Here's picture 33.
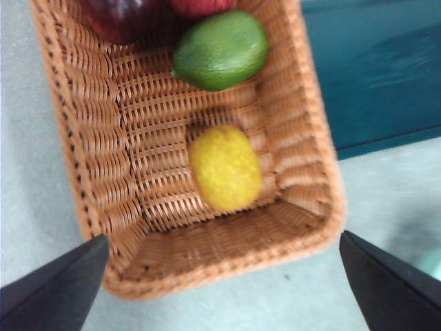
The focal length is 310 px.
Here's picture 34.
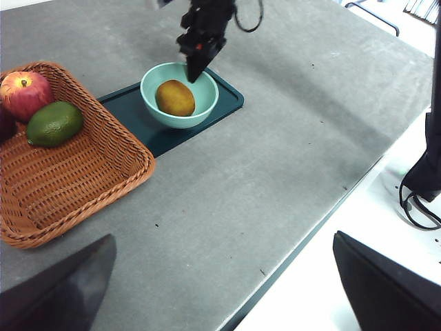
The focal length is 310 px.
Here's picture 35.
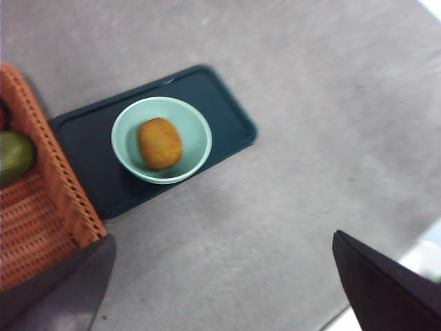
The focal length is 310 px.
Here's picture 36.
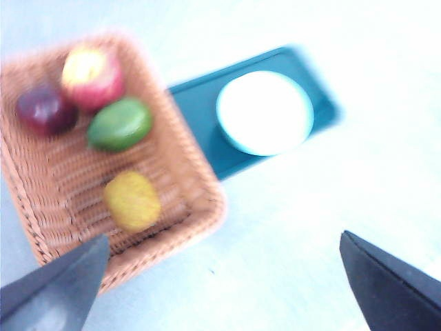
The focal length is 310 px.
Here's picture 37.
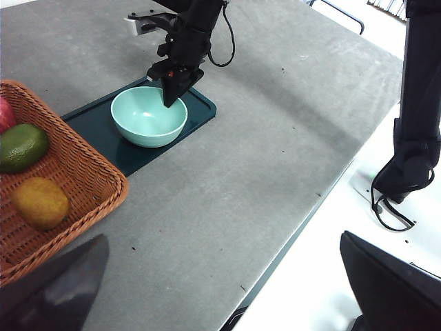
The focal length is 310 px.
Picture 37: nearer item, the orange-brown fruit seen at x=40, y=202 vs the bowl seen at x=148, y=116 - the orange-brown fruit
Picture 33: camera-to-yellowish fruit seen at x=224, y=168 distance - 9.4 in
